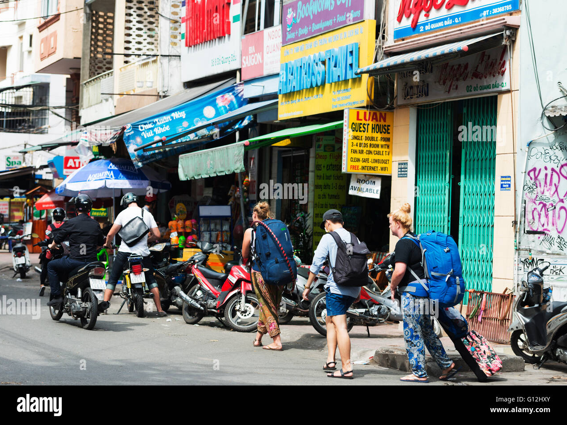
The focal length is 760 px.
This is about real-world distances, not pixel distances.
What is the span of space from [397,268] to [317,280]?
365 cm

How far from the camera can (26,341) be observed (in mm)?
9102

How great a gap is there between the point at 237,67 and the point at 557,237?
9388 millimetres

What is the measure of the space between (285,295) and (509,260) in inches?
126

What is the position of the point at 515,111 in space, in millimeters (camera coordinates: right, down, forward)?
(3055, -1330, 9984)

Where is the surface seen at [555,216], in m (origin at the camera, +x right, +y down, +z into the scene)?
(3.51, 0.05, 9.77)

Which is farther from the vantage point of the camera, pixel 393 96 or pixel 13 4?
pixel 13 4

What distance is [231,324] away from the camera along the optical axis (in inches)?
420

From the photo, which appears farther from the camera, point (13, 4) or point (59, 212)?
point (13, 4)

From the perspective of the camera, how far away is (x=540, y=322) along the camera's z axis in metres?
8.36

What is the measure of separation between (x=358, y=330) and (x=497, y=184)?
2.99 metres

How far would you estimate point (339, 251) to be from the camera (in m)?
7.63

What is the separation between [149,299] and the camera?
44.3 ft

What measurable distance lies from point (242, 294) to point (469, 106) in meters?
4.26

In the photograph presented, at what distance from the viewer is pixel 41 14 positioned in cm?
3253

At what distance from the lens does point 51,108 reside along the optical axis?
2903 centimetres

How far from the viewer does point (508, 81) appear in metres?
10.0

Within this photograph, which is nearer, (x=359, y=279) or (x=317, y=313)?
(x=359, y=279)

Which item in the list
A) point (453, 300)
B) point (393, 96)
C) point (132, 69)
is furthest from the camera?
point (132, 69)

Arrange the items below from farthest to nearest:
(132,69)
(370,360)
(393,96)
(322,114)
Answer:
(132,69) → (322,114) → (393,96) → (370,360)

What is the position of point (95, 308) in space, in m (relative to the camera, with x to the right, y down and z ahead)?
(-2.52, 1.29, 10.15)

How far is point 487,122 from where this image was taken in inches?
420

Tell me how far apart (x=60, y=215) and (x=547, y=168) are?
306 inches
